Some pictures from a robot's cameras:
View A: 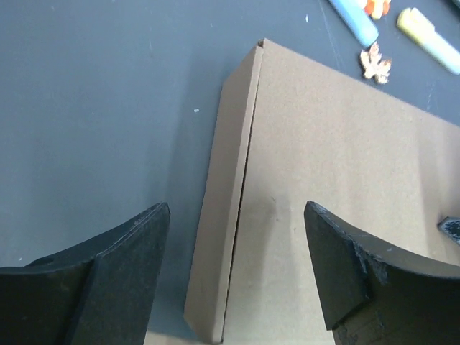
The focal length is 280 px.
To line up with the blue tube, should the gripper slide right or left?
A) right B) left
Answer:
A
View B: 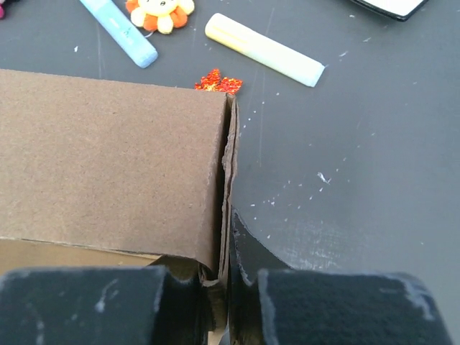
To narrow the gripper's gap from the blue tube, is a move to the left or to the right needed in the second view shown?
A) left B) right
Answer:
A
